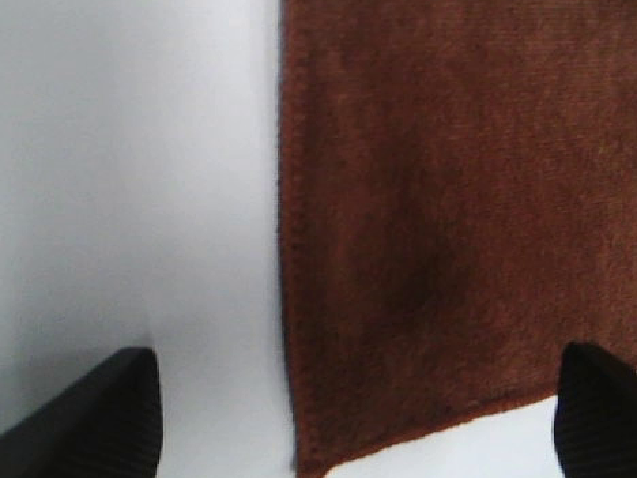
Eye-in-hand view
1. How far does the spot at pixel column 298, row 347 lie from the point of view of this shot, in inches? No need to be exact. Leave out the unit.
6
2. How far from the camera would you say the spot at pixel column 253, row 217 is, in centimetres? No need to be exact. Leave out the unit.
13
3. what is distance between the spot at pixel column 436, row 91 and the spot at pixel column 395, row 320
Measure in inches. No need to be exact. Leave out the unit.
2
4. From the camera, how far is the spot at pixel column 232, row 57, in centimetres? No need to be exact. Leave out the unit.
13
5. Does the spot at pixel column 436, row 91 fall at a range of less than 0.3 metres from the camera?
yes
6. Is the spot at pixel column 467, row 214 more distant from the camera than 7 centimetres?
yes
